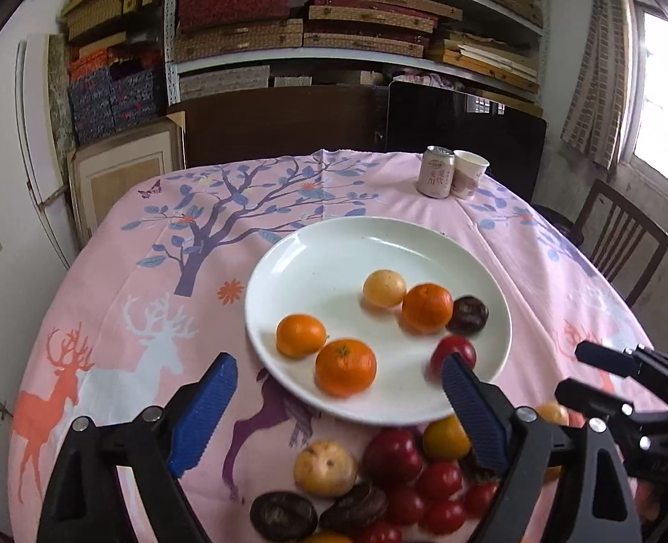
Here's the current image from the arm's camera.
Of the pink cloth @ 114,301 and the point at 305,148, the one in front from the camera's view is the pink cloth @ 114,301.
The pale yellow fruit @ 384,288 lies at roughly 25.7 cm from the camera.
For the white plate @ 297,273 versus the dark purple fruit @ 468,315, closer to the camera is the dark purple fruit.
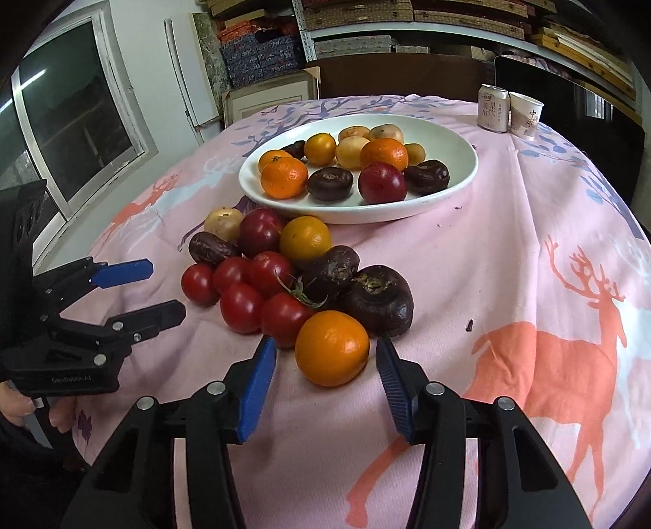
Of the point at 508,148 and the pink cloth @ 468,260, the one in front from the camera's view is the pink cloth @ 468,260.
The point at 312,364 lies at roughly 11.3 cm from the camera.
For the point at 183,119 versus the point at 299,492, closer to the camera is the point at 299,492.
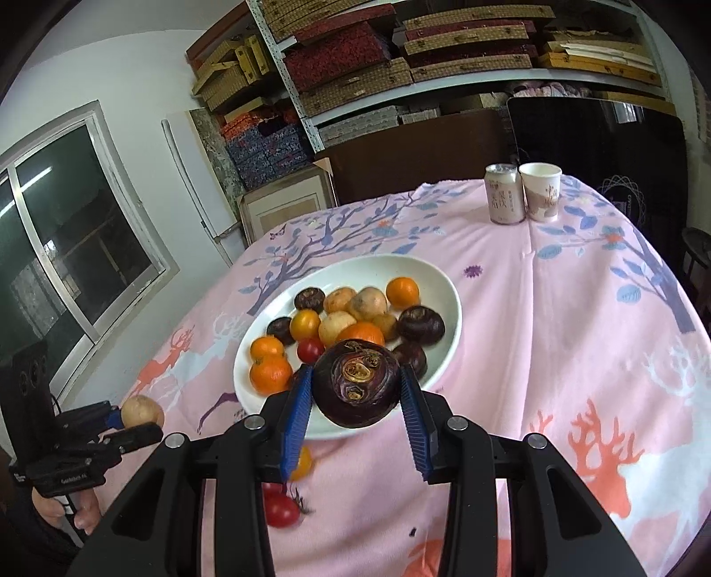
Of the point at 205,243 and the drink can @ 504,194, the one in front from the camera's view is the drink can @ 504,194.
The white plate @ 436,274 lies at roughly 29.2 cm from the camera.
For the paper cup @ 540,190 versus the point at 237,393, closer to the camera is the point at 237,393.
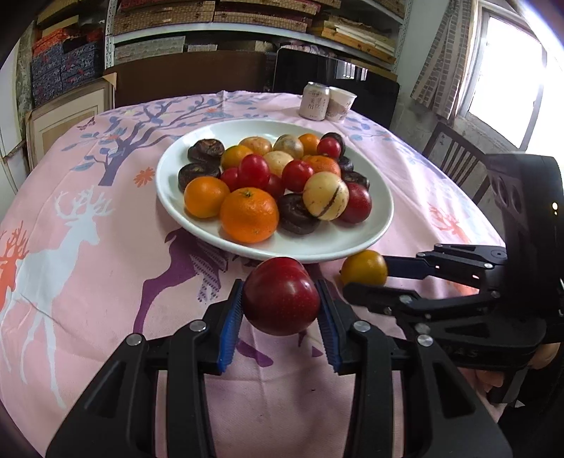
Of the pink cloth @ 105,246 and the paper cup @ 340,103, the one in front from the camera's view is the pink cloth.
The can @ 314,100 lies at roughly 43.2 cm from the camera.
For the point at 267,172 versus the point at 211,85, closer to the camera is the point at 267,172.
